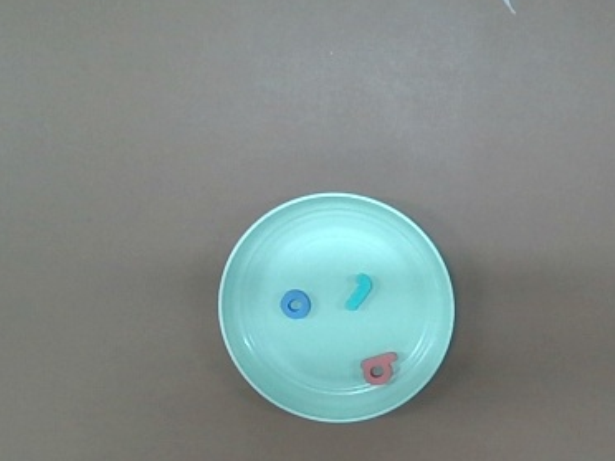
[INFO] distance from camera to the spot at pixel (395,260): 543 millimeters
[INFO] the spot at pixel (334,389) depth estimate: 558 millimeters
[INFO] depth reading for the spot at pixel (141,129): 567 millimeters
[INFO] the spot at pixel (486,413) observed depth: 552 millimeters
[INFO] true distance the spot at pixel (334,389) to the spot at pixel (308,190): 175 millimeters
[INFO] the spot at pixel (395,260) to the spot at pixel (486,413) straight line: 163 millimeters
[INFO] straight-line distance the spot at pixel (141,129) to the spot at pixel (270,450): 306 millimeters
